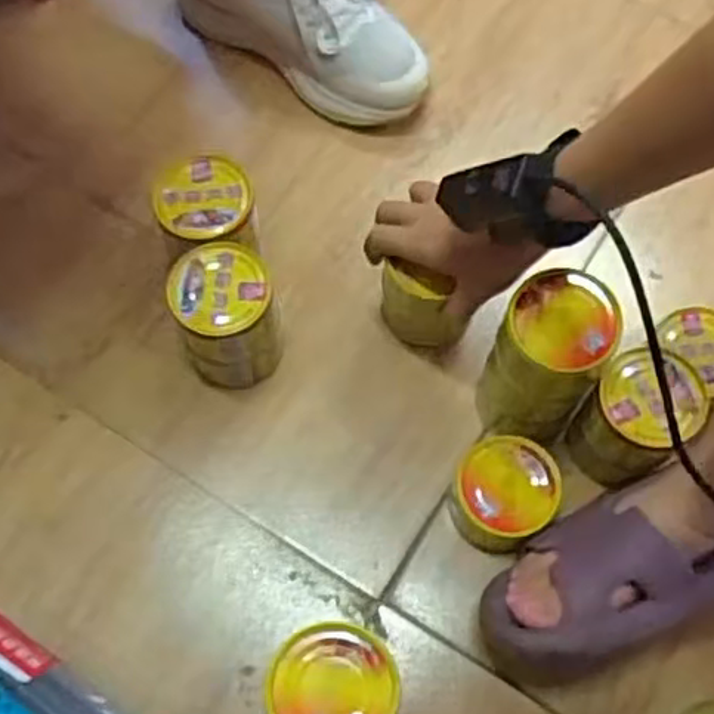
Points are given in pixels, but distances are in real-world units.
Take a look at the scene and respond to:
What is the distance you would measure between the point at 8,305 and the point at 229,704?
37.1 cm

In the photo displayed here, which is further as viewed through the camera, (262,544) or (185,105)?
(185,105)

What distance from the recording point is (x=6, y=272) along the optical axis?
2.497 ft

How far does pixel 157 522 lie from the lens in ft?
2.180

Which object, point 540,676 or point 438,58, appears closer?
point 540,676

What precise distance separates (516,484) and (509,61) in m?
0.409

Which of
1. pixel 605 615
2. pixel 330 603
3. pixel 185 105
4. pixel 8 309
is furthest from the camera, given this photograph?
pixel 185 105

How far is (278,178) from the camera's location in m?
0.781

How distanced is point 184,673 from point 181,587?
60 millimetres

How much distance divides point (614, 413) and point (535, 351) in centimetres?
8.2

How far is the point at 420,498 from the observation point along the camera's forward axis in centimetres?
67.1

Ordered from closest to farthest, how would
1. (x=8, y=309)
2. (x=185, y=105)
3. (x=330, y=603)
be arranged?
(x=330, y=603), (x=8, y=309), (x=185, y=105)

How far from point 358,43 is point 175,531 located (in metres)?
0.422

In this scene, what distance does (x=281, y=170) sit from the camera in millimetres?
786

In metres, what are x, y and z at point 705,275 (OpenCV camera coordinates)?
(0.281, -0.065, 0.722)

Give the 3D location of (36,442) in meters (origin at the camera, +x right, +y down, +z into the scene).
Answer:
(-0.245, 0.066, 0.690)

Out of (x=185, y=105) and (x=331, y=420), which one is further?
(x=185, y=105)

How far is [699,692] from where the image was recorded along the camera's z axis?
606 mm

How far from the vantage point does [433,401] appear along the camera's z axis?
70.2 cm

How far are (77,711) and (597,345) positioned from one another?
1.207 ft

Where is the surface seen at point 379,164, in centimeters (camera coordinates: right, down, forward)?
(1.9, -16.6, 78.7)

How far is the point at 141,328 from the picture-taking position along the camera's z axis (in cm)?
71.8

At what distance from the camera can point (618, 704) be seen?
0.601 meters
